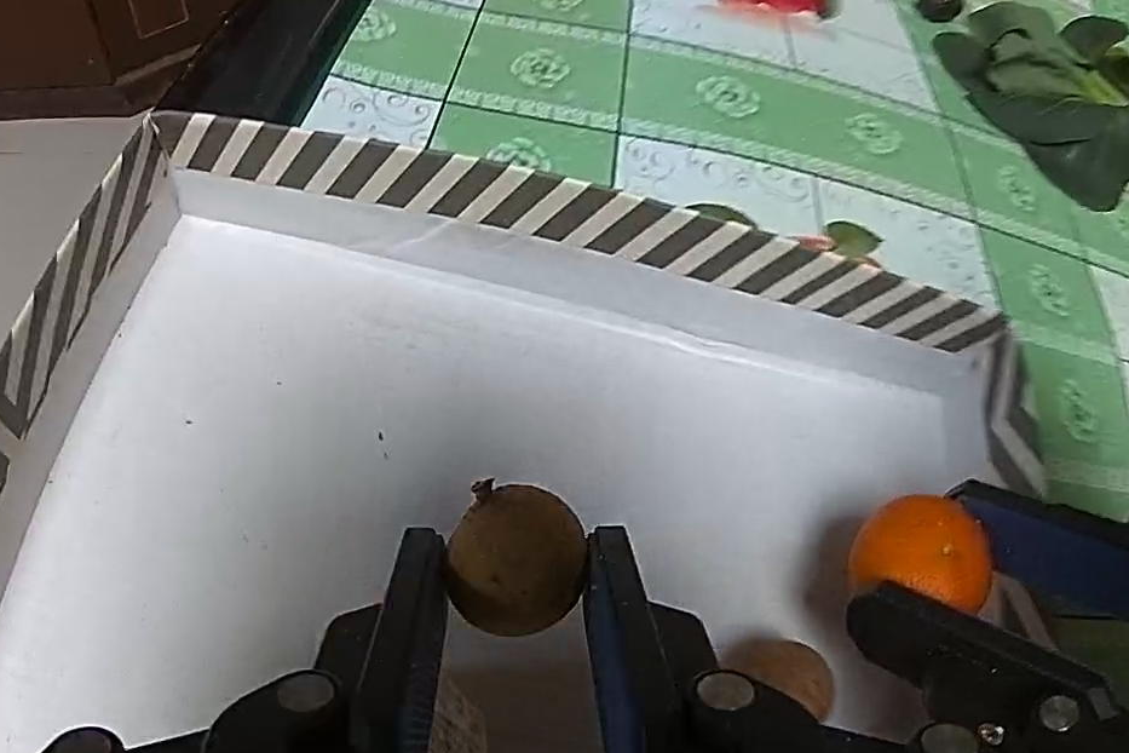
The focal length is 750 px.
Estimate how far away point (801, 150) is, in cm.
23.7
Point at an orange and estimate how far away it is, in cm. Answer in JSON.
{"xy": [927, 545], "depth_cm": 12.2}
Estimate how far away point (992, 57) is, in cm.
26.5
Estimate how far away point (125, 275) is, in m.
0.16
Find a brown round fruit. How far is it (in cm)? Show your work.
Location: (518, 550)
Edge pixels: (506, 634), (527, 485)
Apparent size = sqrt((527 - 506)^2 + (634 - 485)^2) = 150 px
Physical size: about 2.4 cm
Depth = focal length * physical size / apparent size = 750 * 2.4 / 150 = 12.0 cm
